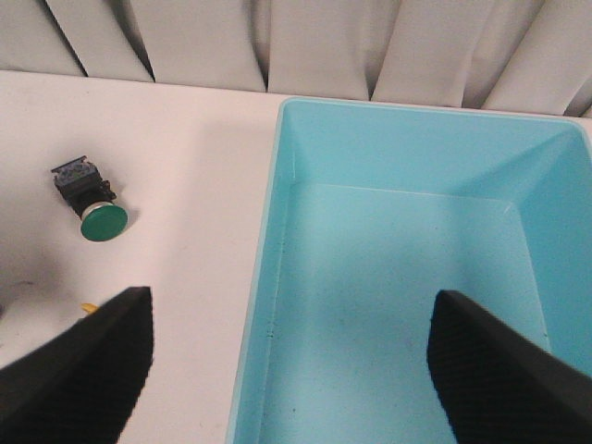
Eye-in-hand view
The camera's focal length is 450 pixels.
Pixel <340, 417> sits thirty-three centimetres from the camera.
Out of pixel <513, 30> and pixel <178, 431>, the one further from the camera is pixel <513, 30>.
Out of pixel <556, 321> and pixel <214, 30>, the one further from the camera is pixel <214, 30>.
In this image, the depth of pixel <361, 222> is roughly forty-two centimetres.
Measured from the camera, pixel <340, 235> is forty-one centimetres away.
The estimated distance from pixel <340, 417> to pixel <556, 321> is eighteen centimetres.
